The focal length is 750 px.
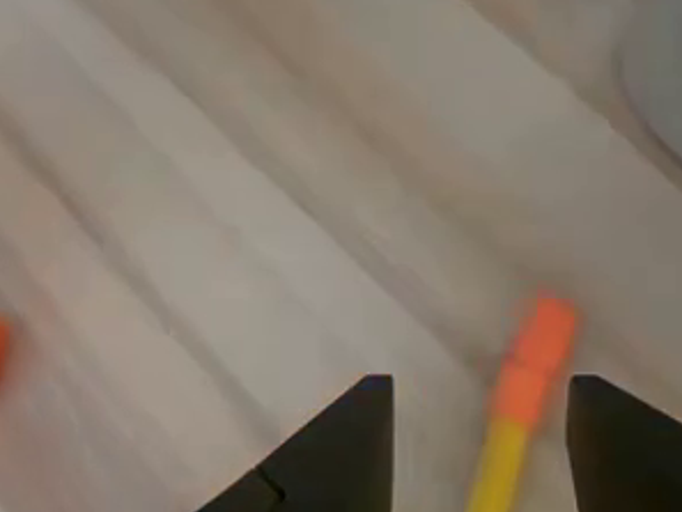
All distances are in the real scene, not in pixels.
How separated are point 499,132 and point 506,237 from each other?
0.023 metres

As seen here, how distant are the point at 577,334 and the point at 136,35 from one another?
116mm

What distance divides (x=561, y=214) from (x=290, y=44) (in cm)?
6.9

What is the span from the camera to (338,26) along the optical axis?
164mm

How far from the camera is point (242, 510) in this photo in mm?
66

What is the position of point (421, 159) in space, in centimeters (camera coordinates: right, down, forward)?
(1.7, -2.0, 15.5)

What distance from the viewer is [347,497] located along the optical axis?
68mm

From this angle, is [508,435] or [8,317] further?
[8,317]

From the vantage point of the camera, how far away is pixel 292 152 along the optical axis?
16.0 centimetres

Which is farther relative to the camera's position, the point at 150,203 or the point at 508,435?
the point at 150,203

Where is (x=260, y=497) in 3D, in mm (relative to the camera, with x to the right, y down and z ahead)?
(-7, 22, 68)

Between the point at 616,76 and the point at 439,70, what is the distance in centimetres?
3.7

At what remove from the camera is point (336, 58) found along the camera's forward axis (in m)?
0.162

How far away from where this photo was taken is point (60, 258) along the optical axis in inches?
6.50

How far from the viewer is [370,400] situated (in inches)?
3.70

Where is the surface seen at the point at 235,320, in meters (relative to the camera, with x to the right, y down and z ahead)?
(-0.021, 0.013, 0.156)

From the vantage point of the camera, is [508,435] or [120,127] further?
[120,127]

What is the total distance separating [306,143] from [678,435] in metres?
0.102

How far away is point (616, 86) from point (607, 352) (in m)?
0.056

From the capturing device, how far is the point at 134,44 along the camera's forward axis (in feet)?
0.562

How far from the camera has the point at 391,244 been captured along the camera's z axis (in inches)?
6.02
